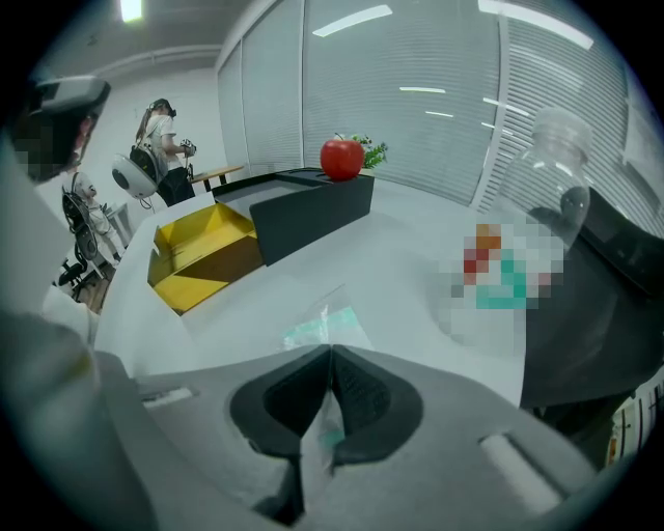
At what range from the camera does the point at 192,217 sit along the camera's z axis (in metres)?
0.227

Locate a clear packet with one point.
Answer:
(324, 331)

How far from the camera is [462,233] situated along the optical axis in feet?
0.984

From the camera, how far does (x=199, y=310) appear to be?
13.6 centimetres

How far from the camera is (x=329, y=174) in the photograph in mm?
257

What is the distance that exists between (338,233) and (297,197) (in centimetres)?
10.2

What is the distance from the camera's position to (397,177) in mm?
681

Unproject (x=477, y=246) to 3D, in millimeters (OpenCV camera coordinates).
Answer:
(106, -15, 91)

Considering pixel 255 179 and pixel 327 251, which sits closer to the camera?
pixel 327 251

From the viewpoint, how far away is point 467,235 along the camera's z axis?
295 mm

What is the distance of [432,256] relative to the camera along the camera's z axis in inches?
8.79

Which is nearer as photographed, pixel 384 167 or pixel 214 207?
pixel 214 207

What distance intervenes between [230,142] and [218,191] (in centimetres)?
259.1

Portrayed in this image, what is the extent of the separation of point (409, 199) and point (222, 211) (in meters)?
0.522

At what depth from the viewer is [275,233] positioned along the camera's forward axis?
18.0 centimetres

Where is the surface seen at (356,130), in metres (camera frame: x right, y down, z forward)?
(0.121, -0.732, 0.678)

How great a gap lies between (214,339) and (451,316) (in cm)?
21.4

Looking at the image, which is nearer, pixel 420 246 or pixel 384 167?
pixel 420 246
